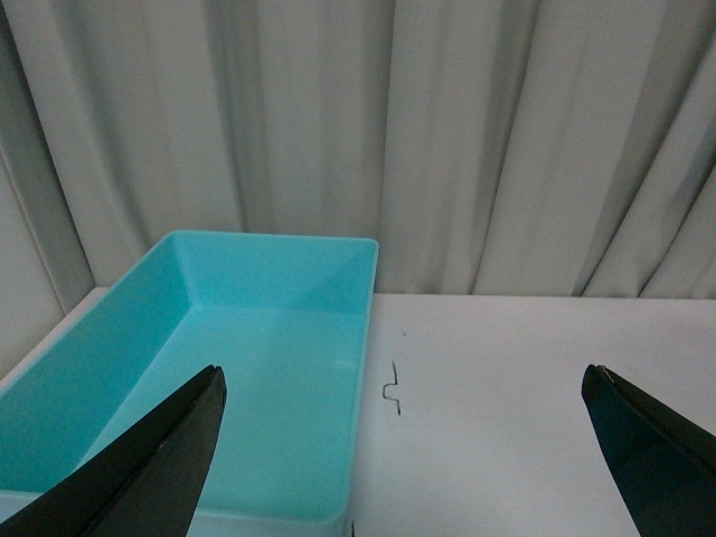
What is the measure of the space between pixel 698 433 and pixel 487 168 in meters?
0.45

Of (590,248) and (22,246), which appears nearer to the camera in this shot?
(22,246)

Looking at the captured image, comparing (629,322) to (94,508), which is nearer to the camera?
(94,508)

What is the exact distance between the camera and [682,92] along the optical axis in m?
0.45

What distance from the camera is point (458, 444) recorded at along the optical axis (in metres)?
0.39

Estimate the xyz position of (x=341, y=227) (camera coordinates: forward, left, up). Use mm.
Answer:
(531, 19, 56)

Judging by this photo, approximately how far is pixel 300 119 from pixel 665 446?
1.438 ft

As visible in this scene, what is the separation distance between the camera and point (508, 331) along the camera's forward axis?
527 mm

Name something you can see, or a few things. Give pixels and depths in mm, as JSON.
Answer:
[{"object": "turquoise bin", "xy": [147, 369], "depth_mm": 462}, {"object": "grey curtain", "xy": [448, 145], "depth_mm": 468}]

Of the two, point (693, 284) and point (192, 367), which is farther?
point (693, 284)

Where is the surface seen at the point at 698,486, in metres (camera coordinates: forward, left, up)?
(0.072, -0.055, -0.034)

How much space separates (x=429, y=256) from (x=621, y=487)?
470 mm

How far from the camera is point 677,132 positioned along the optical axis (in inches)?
18.01

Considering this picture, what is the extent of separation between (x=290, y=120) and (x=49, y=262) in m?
0.32

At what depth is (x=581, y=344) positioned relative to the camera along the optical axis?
0.51 m

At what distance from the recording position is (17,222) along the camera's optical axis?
461mm

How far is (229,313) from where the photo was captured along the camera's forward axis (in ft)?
1.78

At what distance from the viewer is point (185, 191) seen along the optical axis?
501mm
